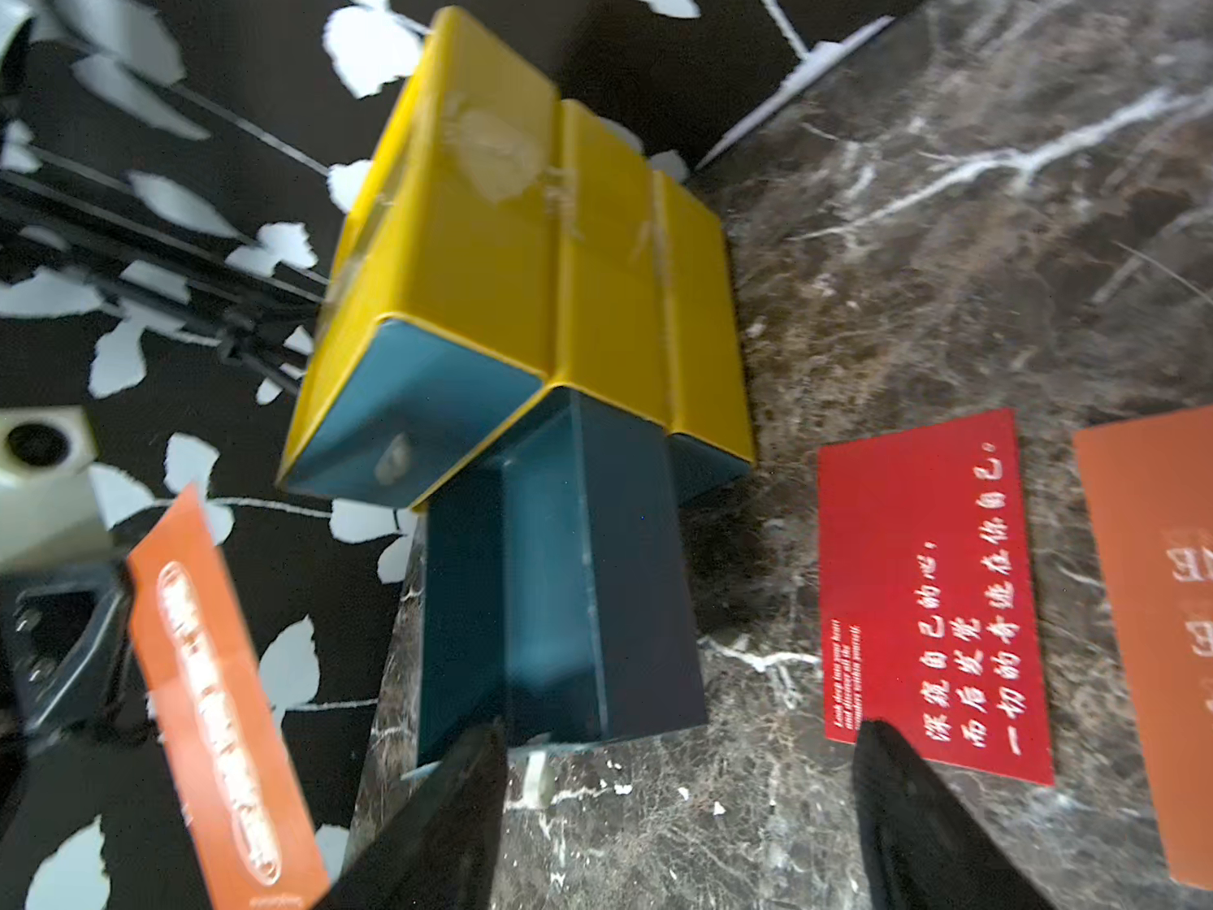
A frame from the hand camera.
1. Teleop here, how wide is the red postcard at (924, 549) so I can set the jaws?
0.095 m
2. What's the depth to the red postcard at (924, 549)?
0.257 m
